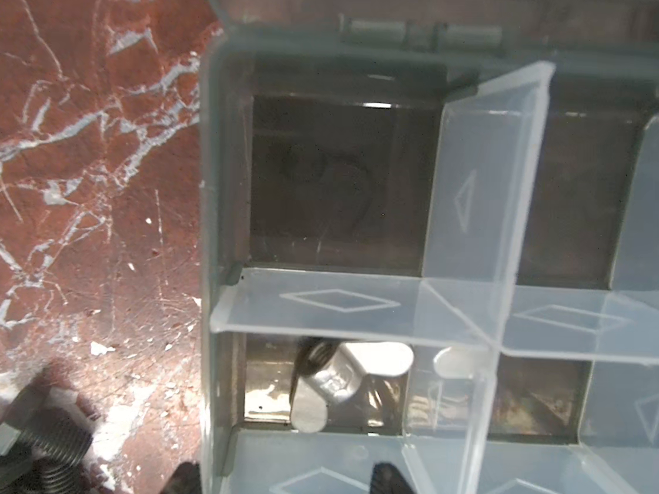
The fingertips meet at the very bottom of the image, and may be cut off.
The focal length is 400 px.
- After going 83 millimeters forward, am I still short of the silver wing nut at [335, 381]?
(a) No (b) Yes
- (a) No
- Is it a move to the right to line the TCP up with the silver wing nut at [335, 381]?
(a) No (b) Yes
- (b) Yes
